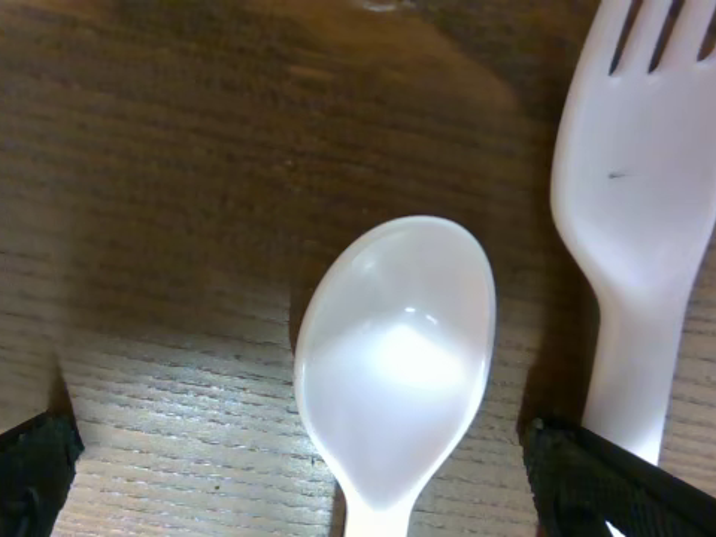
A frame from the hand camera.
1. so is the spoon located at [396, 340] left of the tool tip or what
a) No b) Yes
a)
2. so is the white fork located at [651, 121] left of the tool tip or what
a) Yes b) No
b)
